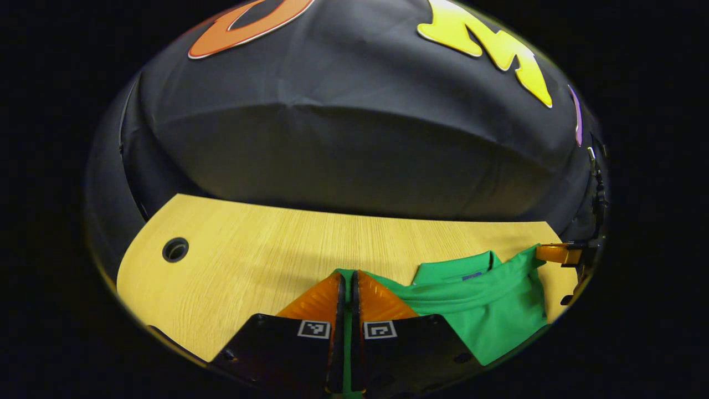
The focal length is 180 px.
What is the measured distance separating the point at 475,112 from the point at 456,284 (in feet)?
0.82

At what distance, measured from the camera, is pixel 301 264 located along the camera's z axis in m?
0.18

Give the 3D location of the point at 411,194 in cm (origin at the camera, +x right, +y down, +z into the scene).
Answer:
(8.7, -1.4, 25.4)

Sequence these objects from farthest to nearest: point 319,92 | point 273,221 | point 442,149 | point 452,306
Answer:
1. point 273,221
2. point 442,149
3. point 319,92
4. point 452,306

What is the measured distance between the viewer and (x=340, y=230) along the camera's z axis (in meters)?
0.24

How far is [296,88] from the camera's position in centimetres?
16.2

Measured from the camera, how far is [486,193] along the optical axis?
0.817 feet

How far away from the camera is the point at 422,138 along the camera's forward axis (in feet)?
0.65

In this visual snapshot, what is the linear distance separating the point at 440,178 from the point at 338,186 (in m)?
0.15

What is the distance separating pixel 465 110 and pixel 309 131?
0.20 m

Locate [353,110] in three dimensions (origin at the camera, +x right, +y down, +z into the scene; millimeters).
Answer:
(1, -122, 179)

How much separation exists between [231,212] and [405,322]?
0.918 ft

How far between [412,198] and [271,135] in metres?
0.23

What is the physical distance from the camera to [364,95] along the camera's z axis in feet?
0.55

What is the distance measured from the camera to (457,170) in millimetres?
222

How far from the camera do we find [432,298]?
14.7 cm

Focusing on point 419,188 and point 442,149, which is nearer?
point 442,149

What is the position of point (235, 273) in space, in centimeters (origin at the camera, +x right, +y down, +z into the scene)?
(-13.0, 8.9, 15.0)

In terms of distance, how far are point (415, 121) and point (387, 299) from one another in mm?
208

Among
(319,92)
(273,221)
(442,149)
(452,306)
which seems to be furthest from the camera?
(273,221)

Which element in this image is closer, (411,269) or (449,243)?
(411,269)

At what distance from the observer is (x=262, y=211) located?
0.813 feet

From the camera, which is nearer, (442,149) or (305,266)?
(305,266)
